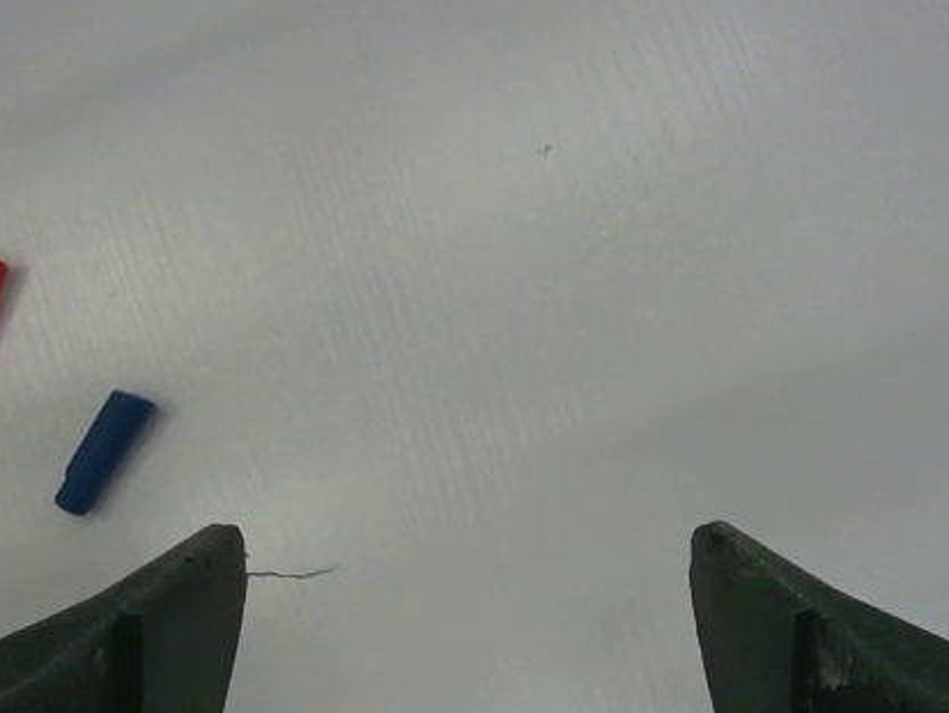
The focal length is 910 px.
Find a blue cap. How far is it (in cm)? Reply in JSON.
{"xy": [127, 412], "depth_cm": 26.8}
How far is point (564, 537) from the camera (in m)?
0.258
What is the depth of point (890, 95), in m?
0.246
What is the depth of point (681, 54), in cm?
25.3
